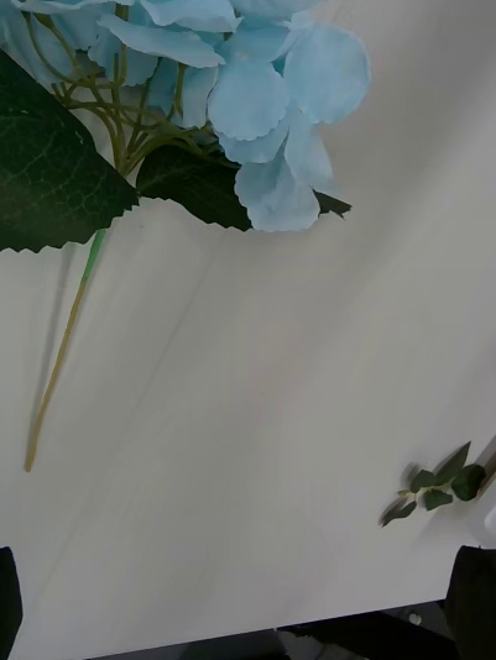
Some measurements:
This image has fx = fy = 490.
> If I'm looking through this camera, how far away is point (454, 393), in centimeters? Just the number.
45.5
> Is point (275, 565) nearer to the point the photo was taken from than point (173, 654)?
Yes.
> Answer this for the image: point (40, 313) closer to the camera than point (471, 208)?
Yes.
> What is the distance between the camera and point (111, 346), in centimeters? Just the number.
26.6
